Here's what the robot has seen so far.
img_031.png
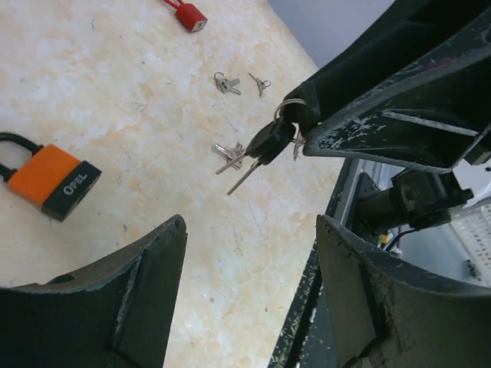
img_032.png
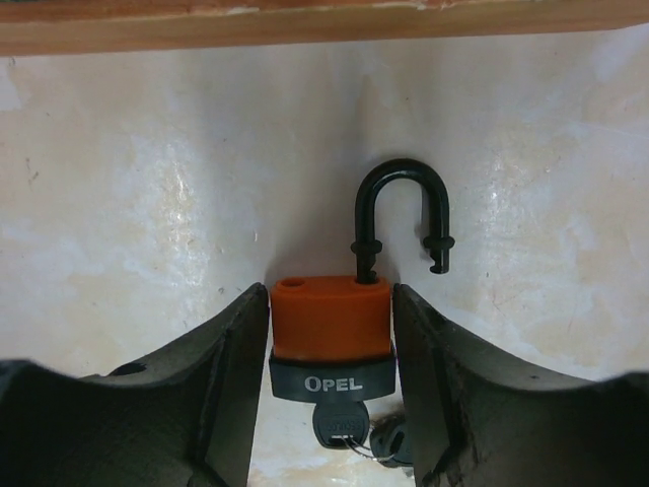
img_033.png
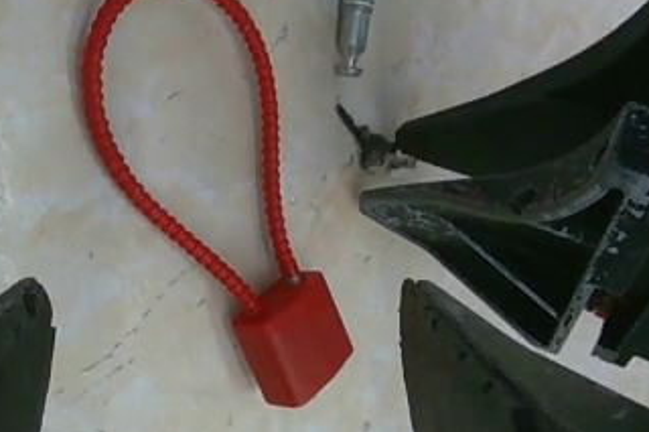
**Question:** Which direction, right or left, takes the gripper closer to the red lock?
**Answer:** right

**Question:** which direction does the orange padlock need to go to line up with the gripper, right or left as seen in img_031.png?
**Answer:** right

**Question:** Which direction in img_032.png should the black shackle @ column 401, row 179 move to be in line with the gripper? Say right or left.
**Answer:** left

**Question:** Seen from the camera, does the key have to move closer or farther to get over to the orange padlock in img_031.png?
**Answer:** closer

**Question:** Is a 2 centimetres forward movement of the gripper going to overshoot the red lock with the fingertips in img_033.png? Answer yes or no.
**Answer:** no

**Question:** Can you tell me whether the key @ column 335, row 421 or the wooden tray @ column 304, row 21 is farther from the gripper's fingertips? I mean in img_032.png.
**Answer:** the wooden tray

